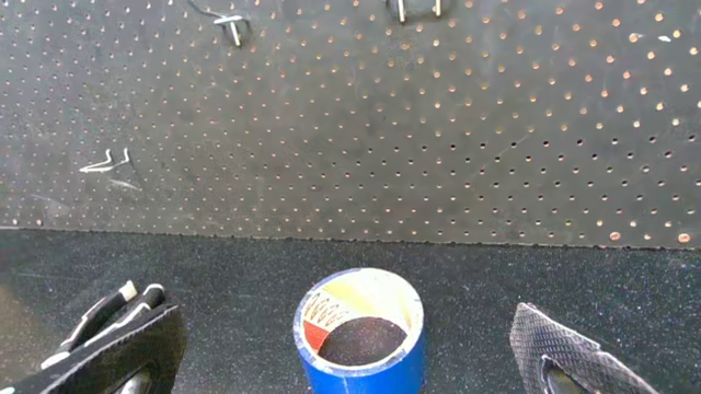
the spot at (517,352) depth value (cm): 10
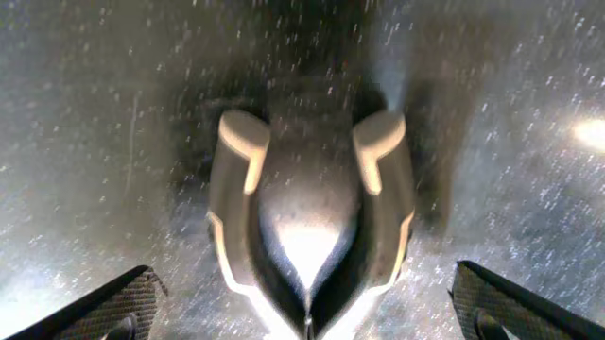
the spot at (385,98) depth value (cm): 8
